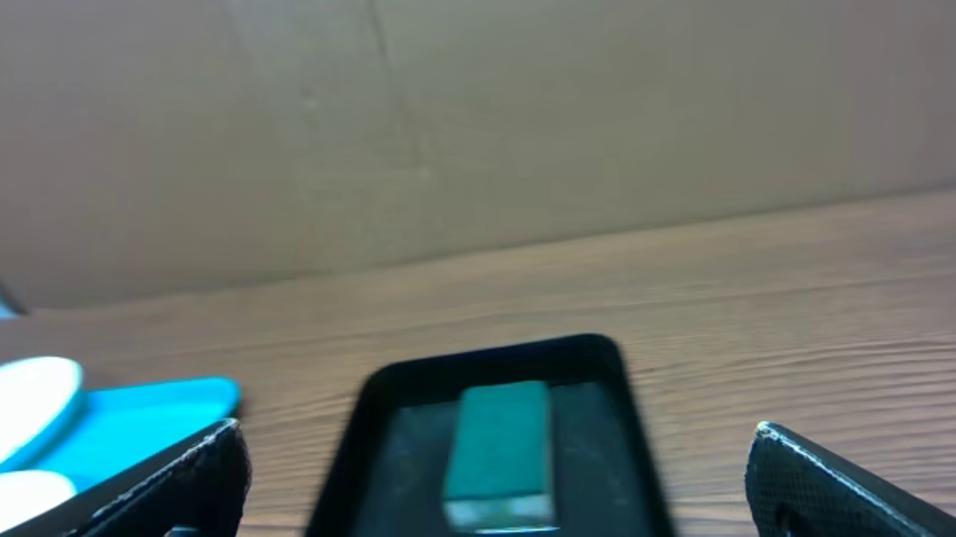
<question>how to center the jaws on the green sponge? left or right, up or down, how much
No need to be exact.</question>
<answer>Right 0 mm, down 159 mm.</answer>
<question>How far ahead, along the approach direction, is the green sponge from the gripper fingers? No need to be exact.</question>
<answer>129 mm.</answer>
